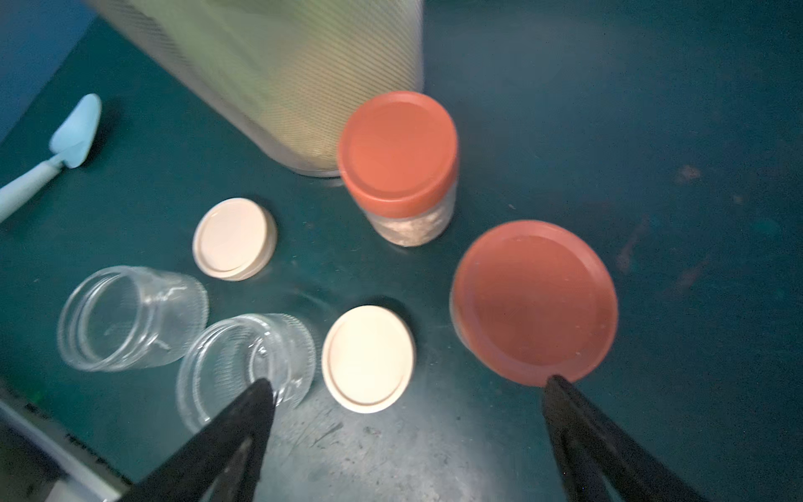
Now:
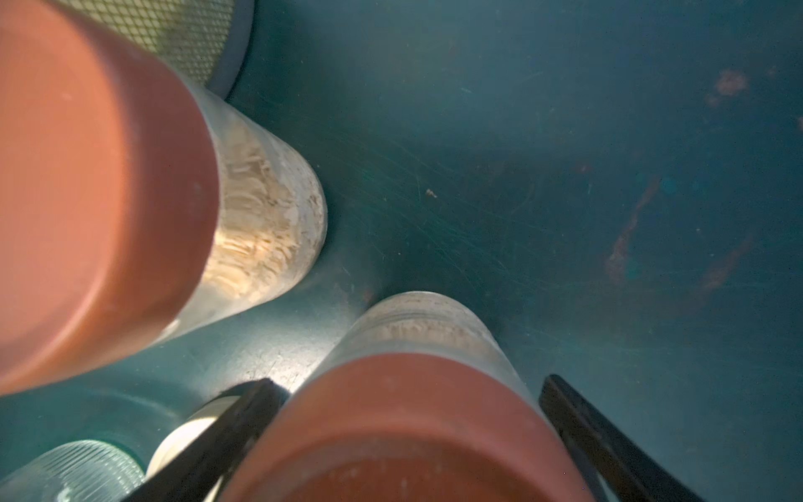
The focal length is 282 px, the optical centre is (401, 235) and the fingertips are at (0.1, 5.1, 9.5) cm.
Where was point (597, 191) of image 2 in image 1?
[611, 219]
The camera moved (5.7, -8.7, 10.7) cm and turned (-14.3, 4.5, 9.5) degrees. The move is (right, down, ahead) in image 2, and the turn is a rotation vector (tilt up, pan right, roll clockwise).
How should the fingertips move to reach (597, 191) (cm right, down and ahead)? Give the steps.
Match in image 1: (611, 219)
Lens distortion: small
With the camera's turn undone = (611, 219) rotated by (14.3, -4.5, -9.5) degrees = (579, 115)
Disparity in y = 115 - 191 = -76 px
Pixels from centre = 115 - 235 = -120 px
Depth = (focal length * move down - pixels from centre * move ahead) / disparity = (282 * (-8.7) - (-120) * 10.7) / (-76) = (-2453.4 - (-1284)) / (-76) = -1169.4 / (-76) = 15.4 cm
Right of the camera: about 10.7 cm
Down from the camera: about -2.2 cm
Offset = (right, down, depth) - fingertips = (10.7, -2.2, 15.4) - (0.1, 5.1, 9.5) = (10.6, -7.3, 5.9) cm
Would closing now pinch that exact spot? no
